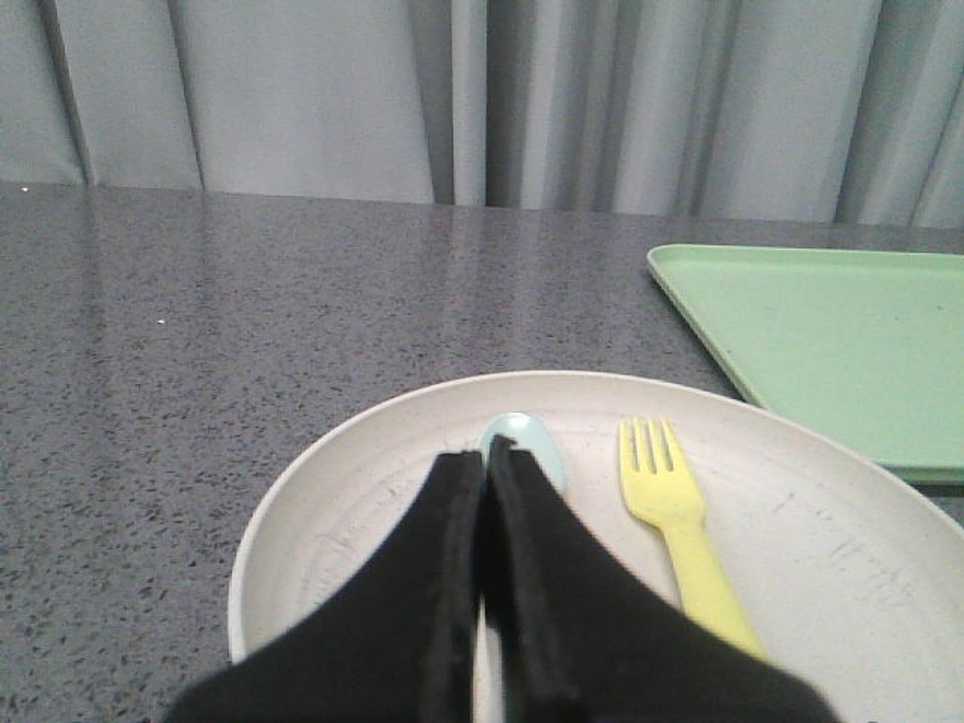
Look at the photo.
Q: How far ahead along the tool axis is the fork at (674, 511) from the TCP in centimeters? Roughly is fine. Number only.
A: 11
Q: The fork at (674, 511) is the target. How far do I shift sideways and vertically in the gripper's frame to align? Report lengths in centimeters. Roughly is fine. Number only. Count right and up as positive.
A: [6, -7]
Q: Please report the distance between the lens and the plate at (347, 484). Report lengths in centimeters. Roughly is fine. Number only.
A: 24
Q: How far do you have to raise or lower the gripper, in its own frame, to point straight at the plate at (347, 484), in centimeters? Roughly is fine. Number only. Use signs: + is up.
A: -6
